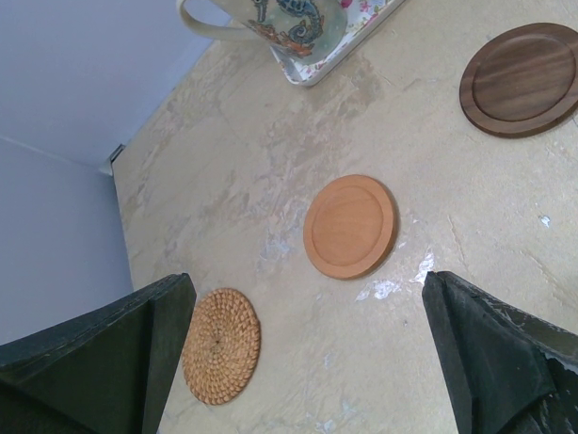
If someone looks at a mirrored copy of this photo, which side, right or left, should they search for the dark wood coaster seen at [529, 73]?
left
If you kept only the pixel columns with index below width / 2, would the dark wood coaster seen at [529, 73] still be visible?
no
